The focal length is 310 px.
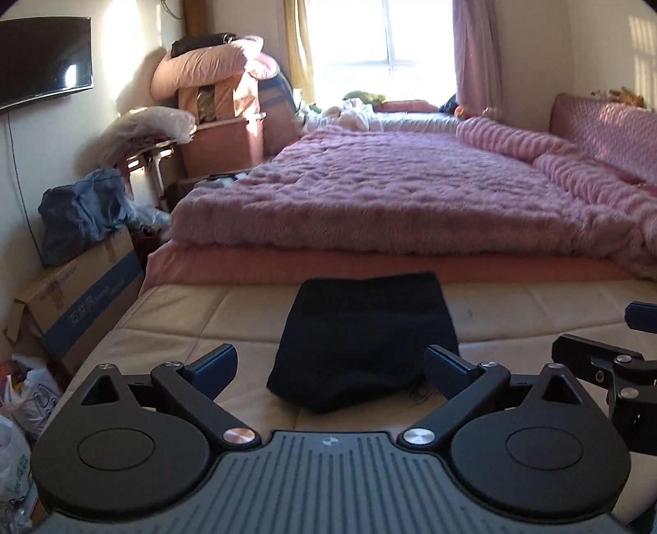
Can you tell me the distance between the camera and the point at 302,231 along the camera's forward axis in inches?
24.98

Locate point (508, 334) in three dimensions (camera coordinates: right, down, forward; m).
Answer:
(0.284, 0.098, 0.421)

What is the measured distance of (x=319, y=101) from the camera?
7.985 ft

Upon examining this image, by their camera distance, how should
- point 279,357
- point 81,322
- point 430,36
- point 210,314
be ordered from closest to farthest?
point 279,357, point 210,314, point 81,322, point 430,36

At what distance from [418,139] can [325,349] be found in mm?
1840

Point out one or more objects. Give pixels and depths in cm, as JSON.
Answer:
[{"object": "black pants", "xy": [365, 341], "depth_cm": 40.9}, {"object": "cream mattress", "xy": [534, 312], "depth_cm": 45.4}, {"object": "blue bag", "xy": [82, 213], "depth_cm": 95.8}, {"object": "cardboard box", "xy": [78, 300], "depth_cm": 96.7}, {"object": "pink fluffy blanket", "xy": [410, 193], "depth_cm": 69.8}]

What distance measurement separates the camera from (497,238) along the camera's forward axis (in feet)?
1.897

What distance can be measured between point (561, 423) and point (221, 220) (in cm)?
69.4

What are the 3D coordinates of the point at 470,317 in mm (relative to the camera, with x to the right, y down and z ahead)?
(236, 73, 469)

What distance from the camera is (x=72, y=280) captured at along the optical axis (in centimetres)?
93.7

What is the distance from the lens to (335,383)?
354 mm

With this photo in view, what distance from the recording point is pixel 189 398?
73 mm

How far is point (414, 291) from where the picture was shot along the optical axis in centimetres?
48.4

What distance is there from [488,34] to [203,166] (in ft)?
8.168

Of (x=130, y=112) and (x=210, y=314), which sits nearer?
(x=210, y=314)

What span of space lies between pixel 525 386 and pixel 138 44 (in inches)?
95.34

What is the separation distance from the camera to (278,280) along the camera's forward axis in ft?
2.041

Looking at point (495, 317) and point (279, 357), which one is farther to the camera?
point (495, 317)
